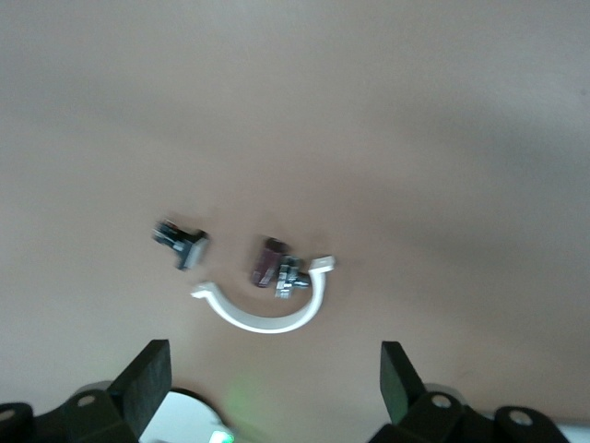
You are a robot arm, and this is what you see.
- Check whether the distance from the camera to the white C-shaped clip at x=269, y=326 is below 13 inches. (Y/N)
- N
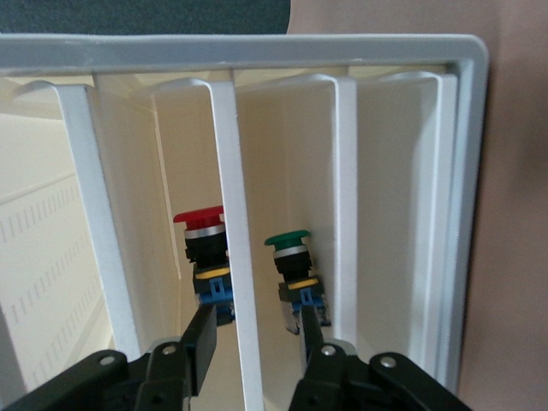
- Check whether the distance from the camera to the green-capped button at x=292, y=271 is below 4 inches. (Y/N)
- N
